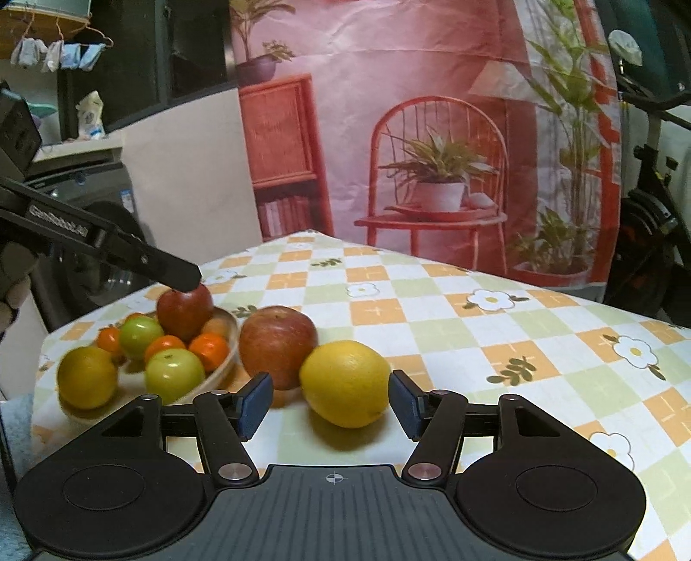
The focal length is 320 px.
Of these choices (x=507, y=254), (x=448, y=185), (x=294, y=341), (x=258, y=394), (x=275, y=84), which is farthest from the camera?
(x=507, y=254)

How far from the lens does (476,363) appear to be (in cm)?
23.9

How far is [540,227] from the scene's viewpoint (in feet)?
2.732

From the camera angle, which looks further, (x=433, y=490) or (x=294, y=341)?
(x=294, y=341)

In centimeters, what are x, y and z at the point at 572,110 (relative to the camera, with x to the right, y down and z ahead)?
(74.5, -58.9, 64.7)

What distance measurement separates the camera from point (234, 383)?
0.820ft

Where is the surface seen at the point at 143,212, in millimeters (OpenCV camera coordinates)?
(-804, -383, 1175)

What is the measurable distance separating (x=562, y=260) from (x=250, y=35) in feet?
3.875

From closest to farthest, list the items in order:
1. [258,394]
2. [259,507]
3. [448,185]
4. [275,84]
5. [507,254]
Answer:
[259,507]
[258,394]
[275,84]
[448,185]
[507,254]

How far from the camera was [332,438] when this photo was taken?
0.634 feet

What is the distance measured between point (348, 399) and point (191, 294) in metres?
0.189

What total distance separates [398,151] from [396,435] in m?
0.778

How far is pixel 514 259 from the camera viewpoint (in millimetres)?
887

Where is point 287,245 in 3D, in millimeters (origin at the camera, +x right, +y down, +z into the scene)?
(-83, -107, 609)

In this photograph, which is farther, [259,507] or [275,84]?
[275,84]

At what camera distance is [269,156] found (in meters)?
0.800

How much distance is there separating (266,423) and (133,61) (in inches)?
66.81

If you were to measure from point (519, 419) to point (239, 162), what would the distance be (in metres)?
1.219

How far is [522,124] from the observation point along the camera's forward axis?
703 mm

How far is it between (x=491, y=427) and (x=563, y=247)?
3.511 ft

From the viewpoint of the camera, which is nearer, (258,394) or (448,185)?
(258,394)

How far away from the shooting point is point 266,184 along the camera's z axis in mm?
835

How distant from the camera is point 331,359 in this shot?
0.634ft
